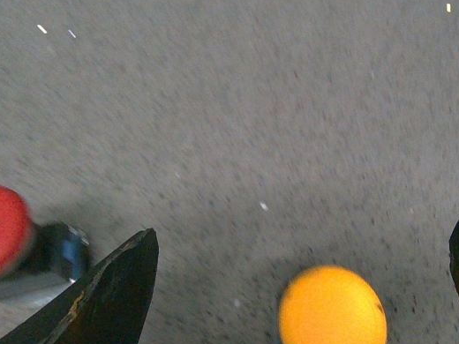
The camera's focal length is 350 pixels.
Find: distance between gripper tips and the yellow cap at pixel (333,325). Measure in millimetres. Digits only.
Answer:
48
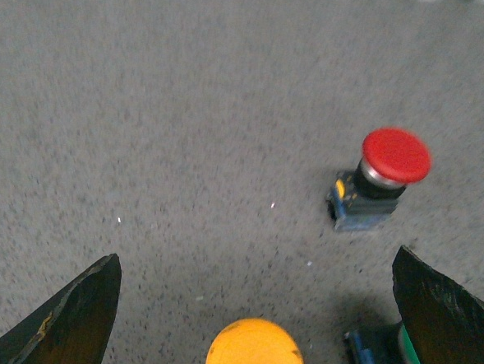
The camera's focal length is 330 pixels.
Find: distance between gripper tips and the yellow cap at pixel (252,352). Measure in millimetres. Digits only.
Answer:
47
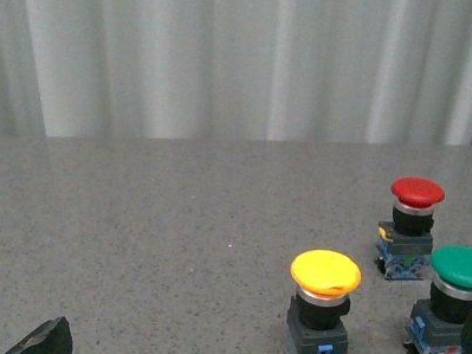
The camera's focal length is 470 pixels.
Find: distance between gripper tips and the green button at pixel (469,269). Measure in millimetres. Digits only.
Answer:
206
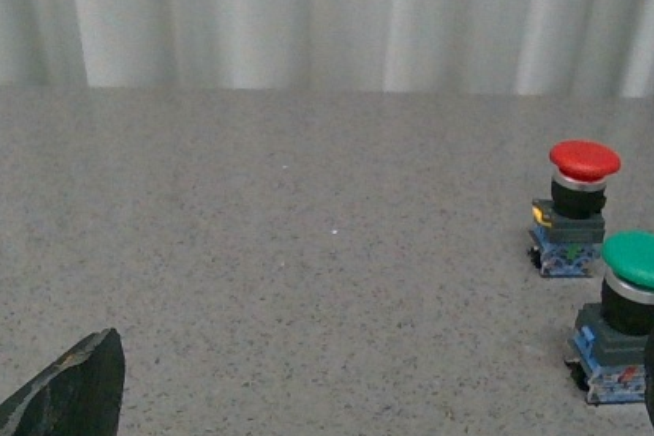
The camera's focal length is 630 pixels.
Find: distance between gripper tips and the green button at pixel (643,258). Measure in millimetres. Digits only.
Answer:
206
